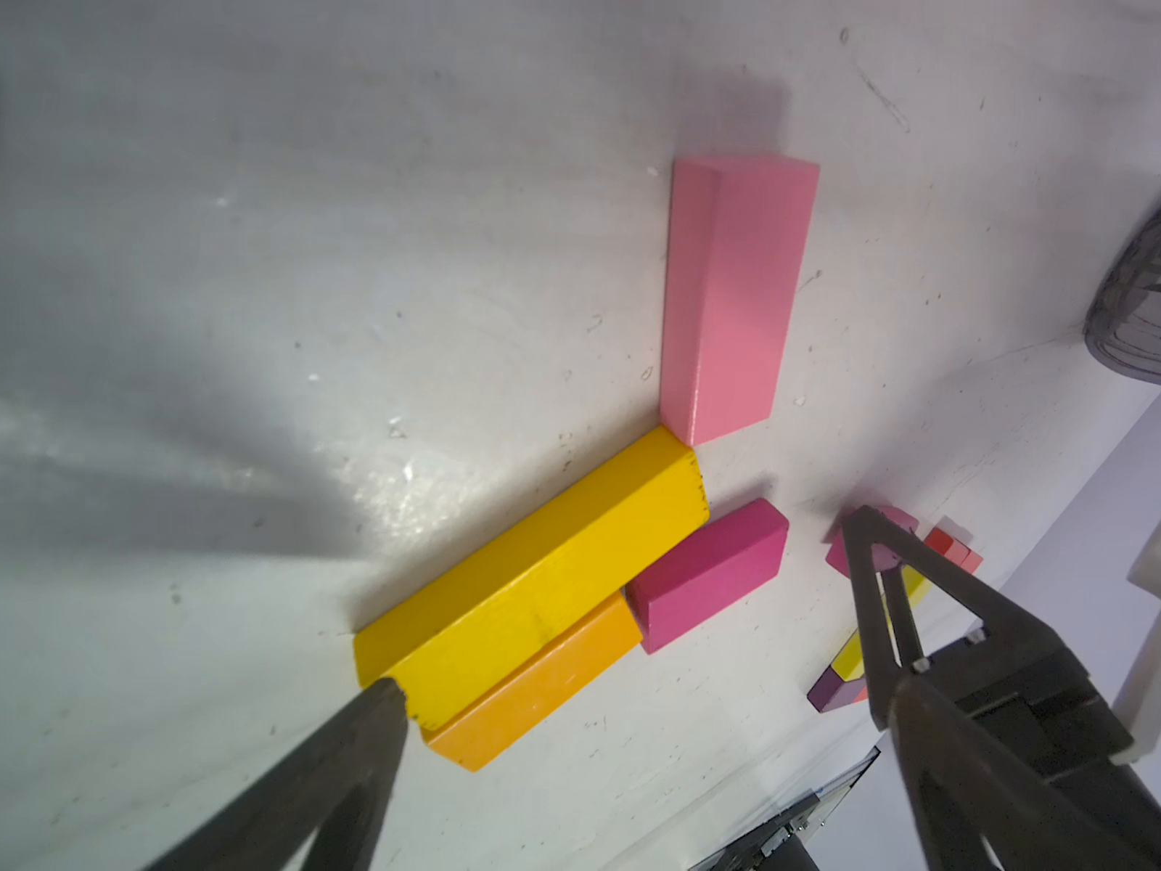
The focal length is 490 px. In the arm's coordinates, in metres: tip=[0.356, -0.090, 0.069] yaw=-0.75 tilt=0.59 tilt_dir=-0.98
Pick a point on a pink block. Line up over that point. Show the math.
Pink block: pixel (740, 201)
Spot straight below the gripper: (572, 571)
Offset right in the image: about 0.042 m
Offset up in the image: about 0.076 m
Image right, in the arm's axes = (cos(yaw), sin(yaw)) = (cos(-0.75), sin(-0.75)) = (0.732, -0.682)
Image up, in the arm's axes = (-sin(yaw), cos(yaw)) = (0.682, 0.732)
Move = offset right * image right + offset up * image up = 0.042 * (0.732, -0.682) + 0.076 * (0.682, 0.732) = (0.083, 0.027) m
Goal = tip + move = (0.356, -0.090) + (0.083, 0.027) = (0.439, -0.063) m
Distance to move = sqrt(0.083^2 + 0.027^2) = 0.087 m
Lined up to begin with (within 0.02 m)? 0.087 >= 0.02, so no
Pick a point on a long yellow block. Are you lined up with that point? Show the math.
Long yellow block: pixel (474, 624)
Spot straight below the gripper: (572, 571)
Offset right in the image: about -0.024 m
Offset up in the image: about -0.002 m
Image right, in the arm's axes = (cos(yaw), sin(yaw)) = (cos(-0.75), sin(-0.75)) = (0.732, -0.682)
Image up, in the arm's axes = (-sin(yaw), cos(yaw)) = (0.682, 0.732)
Move = offset right * image right + offset up * image up = -0.024 * (0.732, -0.682) + (-0.002) * (0.682, 0.732) = (-0.019, 0.015) m
Goal = tip + move = (0.356, -0.090) + (-0.019, 0.015) = (0.337, -0.075) m
Distance to move = sqrt((-0.019)^2 + 0.015^2) = 0.024 m
Lined up (within 0.02 m)? 0.024 >= 0.02, so no
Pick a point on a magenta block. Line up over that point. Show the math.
Magenta block: pixel (837, 546)
Spot straight below the gripper: (572, 571)
Offset right in the image: about 0.139 m
Offset up in the image: about -0.083 m, after correcting for the viewing angle (in raw pixels, the point is above the landing spot)
Image right, in the arm's axes = (cos(yaw), sin(yaw)) = (cos(-0.75), sin(-0.75)) = (0.732, -0.682)
Image up, in the arm's axes = (-sin(yaw), cos(yaw)) = (0.682, 0.732)
Move = offset right * image right + offset up * image up = 0.139 * (0.732, -0.682) + (-0.083) * (0.682, 0.732) = (0.045, -0.156) m
Goal = tip + move = (0.356, -0.090) + (0.045, -0.156) = (0.401, -0.246) m
Distance to move = sqrt(0.045^2 + (-0.156)^2) = 0.162 m
Lined up to begin with (within 0.02 m)? 0.162 >= 0.02, so no
